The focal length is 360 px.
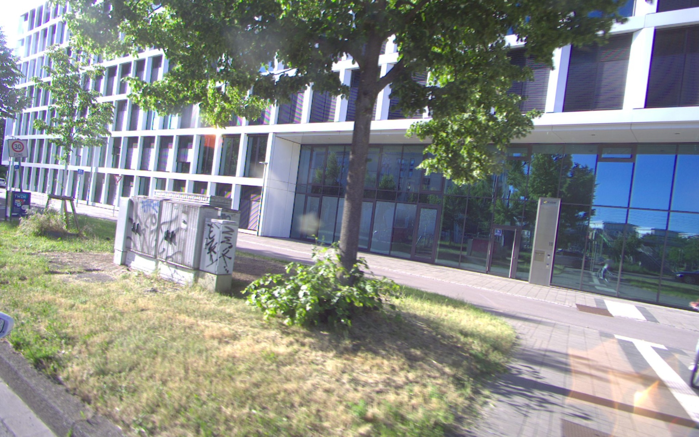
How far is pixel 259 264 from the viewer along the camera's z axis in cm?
1190

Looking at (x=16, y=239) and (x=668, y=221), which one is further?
(x=668, y=221)

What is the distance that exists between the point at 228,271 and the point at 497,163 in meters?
4.91

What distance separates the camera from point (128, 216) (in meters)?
7.45

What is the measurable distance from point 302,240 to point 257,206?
3.67 m

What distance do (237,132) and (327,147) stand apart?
21.7ft

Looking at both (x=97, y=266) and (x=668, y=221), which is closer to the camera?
(x=97, y=266)

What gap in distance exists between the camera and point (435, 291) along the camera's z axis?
1150 cm

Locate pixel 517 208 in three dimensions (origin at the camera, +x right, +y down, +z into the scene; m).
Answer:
(14.21, -1.66, 30.76)

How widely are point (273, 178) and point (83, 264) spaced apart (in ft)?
55.4

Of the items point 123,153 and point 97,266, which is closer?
point 97,266

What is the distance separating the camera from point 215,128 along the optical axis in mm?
6823

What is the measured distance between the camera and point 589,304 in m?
12.3

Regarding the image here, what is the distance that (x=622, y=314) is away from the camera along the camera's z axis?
37.0 ft

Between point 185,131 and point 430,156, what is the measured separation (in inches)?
1063

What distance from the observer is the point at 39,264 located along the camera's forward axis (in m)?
6.38

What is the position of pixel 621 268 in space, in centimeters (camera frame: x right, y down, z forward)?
(1139, 164, 1513)

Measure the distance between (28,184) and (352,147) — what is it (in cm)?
5900

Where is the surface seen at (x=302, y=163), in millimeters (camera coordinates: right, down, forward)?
(-3402, -4381, 25348)

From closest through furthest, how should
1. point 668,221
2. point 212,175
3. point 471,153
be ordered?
point 471,153 < point 668,221 < point 212,175

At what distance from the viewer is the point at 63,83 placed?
31.8 ft

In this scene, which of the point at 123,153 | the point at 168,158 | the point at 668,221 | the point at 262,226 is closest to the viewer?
the point at 668,221

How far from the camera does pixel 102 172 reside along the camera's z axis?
3520 cm
